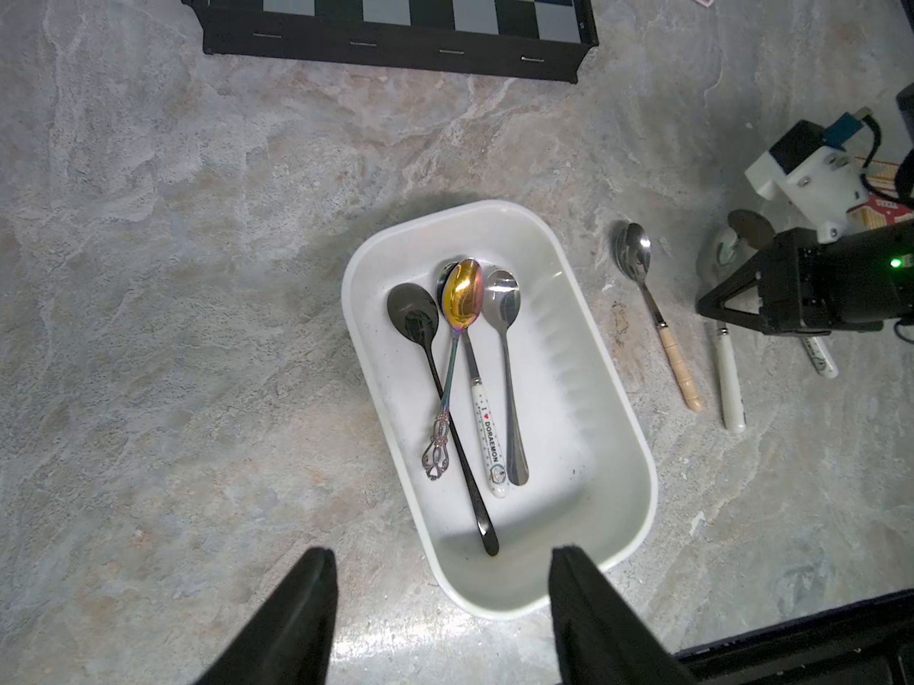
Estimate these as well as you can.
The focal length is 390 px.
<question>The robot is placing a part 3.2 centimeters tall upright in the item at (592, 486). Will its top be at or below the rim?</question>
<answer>yes</answer>
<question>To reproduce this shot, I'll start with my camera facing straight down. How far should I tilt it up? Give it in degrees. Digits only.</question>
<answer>18</answer>
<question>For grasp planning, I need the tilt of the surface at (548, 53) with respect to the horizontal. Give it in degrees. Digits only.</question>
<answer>83</answer>
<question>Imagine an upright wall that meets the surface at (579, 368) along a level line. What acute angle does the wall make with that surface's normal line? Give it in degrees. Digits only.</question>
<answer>84</answer>
